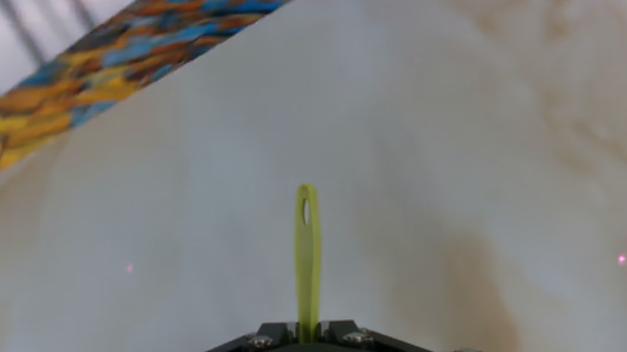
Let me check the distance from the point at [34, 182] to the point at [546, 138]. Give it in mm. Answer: About 316 millimetres.
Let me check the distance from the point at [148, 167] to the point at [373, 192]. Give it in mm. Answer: About 140 millimetres.
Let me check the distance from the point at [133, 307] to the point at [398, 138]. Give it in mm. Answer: About 194 millimetres.
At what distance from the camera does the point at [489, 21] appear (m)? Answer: Roughly 0.337 metres.
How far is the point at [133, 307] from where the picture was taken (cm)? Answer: The point at [133, 307] sits about 33.7 centimetres away.
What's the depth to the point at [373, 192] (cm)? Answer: Somewhere near 33.5 centimetres.
